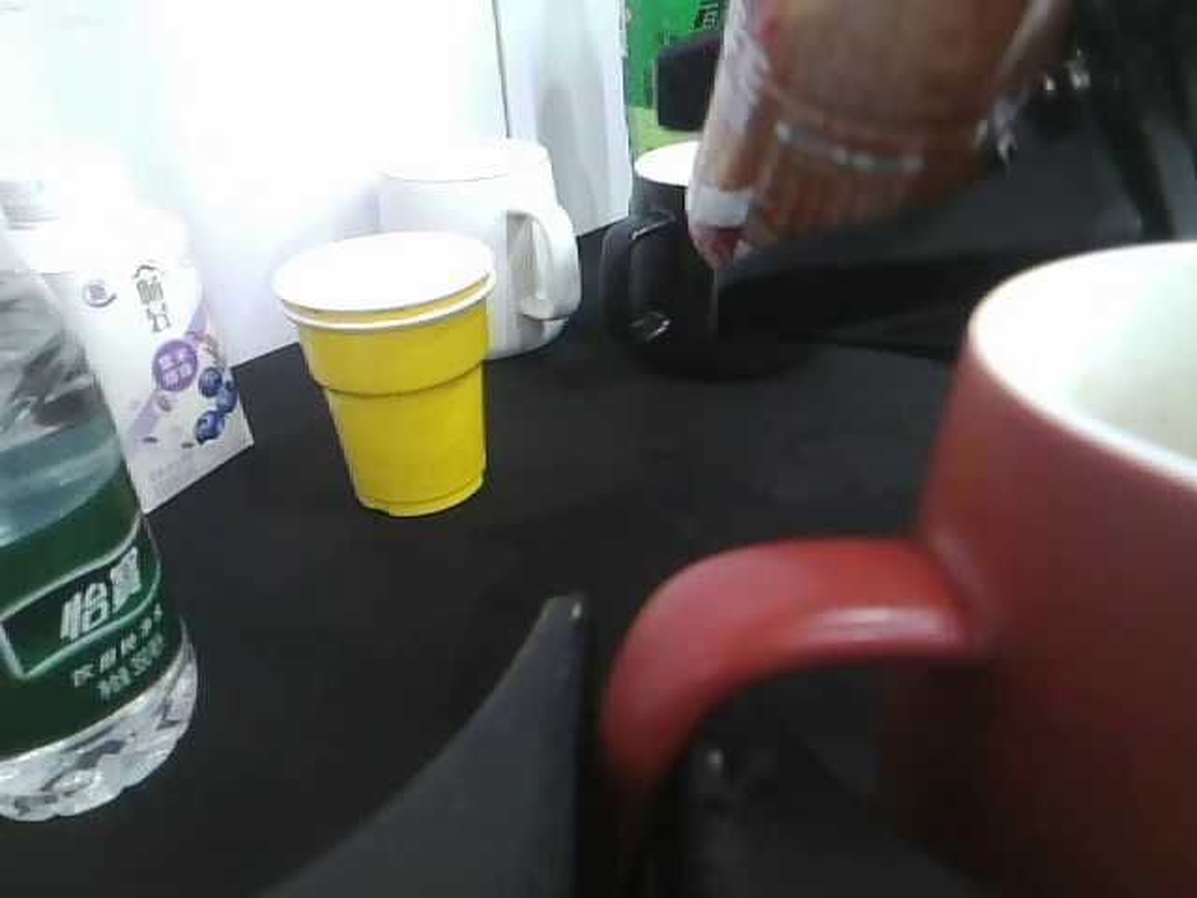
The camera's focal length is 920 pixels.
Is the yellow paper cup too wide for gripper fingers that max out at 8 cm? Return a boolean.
False
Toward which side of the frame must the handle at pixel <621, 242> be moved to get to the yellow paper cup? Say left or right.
Left.
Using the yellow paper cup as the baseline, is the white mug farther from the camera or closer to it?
Farther.
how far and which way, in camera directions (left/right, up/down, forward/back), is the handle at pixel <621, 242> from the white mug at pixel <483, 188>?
6.1 cm to the right, 3.0 cm down and 3.1 cm back.
